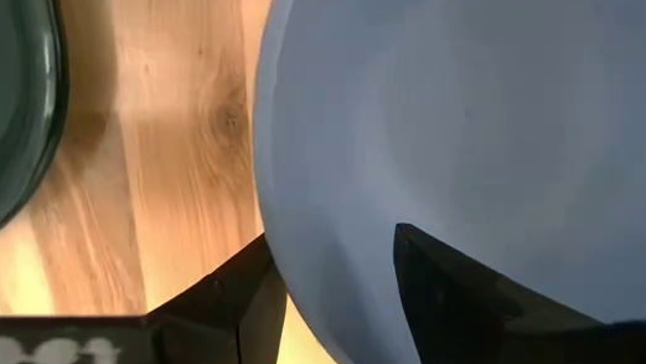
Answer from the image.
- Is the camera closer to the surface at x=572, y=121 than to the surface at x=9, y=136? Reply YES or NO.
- NO.
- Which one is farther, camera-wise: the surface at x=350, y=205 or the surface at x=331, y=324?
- The surface at x=350, y=205.
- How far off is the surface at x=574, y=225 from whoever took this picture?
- 155 mm.
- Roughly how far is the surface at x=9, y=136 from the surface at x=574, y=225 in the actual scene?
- 193 mm.
